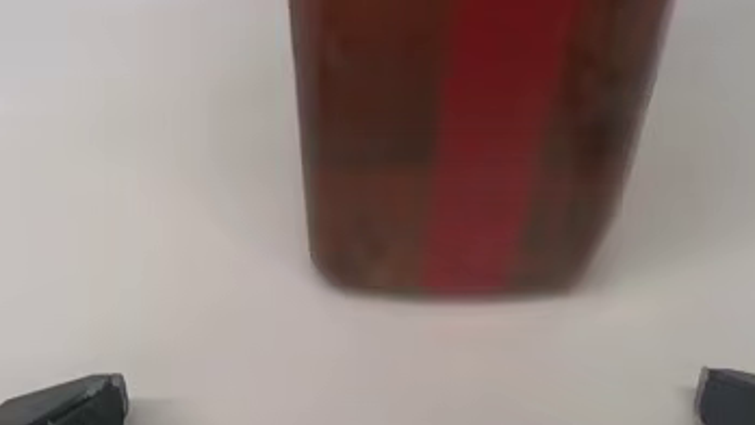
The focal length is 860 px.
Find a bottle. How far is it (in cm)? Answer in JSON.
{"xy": [495, 42], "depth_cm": 8.9}
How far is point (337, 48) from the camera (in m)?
0.09
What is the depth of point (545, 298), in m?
0.12
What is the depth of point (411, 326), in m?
0.12
